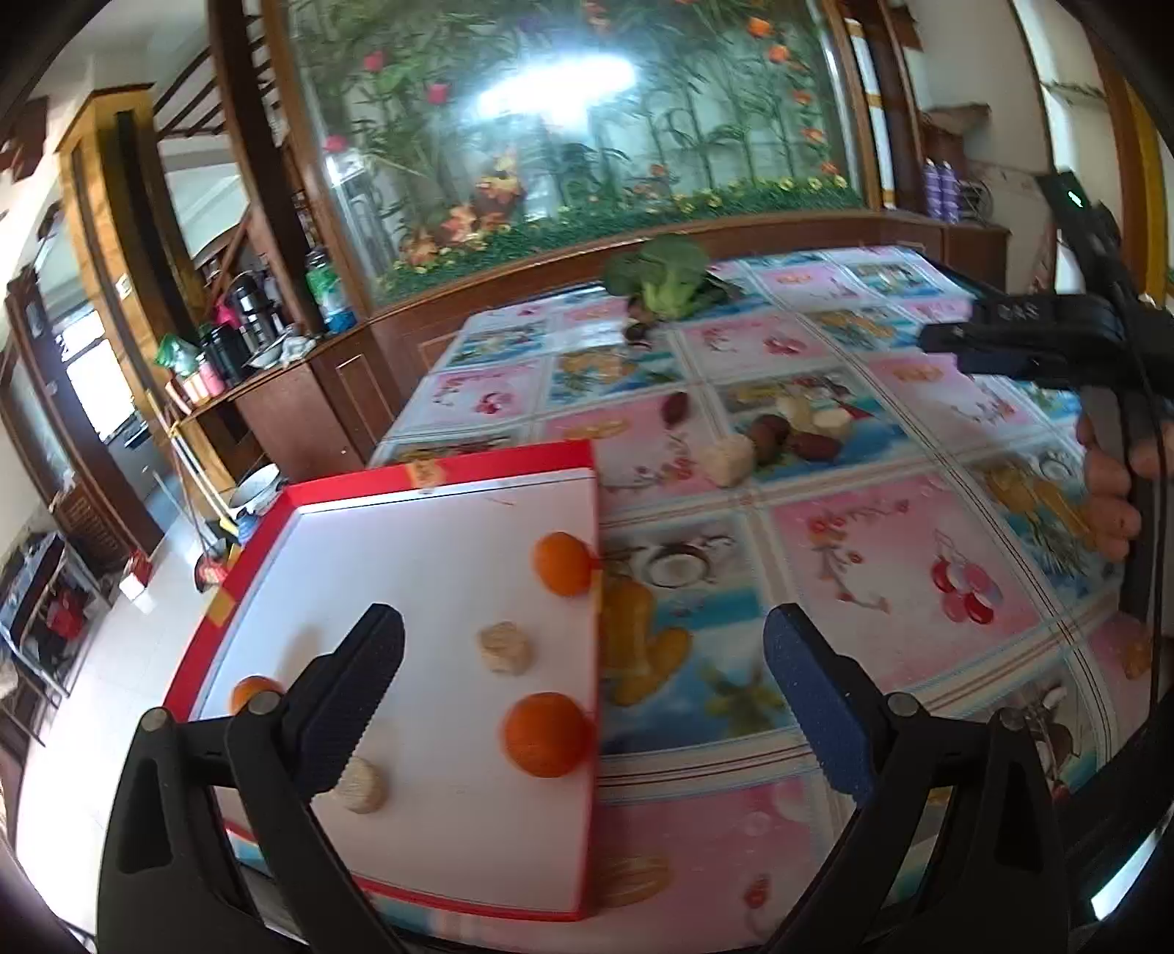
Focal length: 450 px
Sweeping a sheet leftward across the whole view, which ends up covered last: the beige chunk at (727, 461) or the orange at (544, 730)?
the orange

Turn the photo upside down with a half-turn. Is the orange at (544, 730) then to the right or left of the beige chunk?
right

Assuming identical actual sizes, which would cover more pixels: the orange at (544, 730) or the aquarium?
the orange

